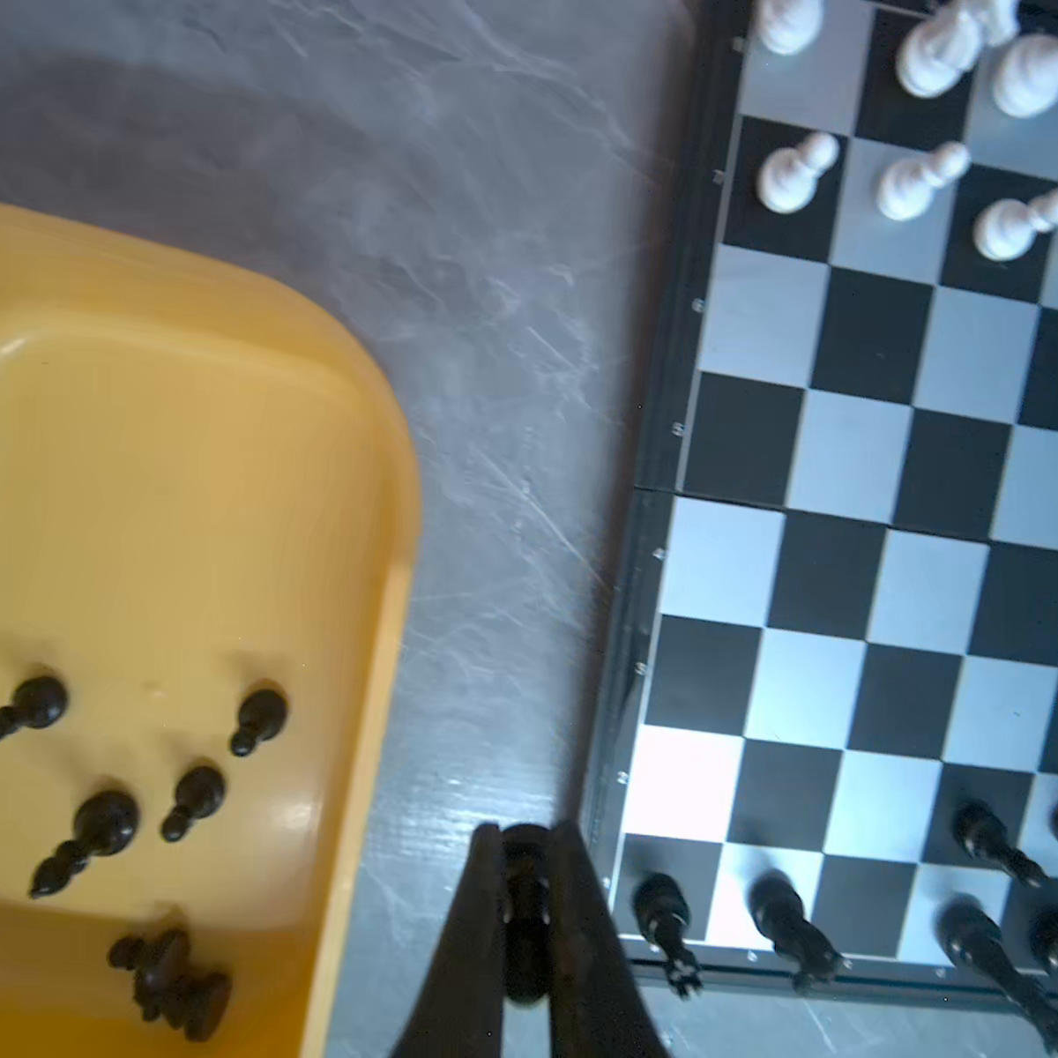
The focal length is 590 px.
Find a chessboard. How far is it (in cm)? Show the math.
Location: (1010, 560)
Endpoints: (976, 1006), (1038, 115)
Span in the image = sqrt((1038 - 976)**2 + (1006 - 115)**2) = 893 px
Physical span ~ 28.4 cm
Distance = focal length * physical span / span in the image = 590 * 28.4 / 893 = 18.8 cm
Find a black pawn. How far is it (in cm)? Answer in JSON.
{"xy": [199, 791], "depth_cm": 20.0}
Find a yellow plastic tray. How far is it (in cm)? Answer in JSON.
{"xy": [52, 450], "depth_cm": 19.2}
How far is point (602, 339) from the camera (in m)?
0.202
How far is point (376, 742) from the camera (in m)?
0.144
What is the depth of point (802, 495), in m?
0.191
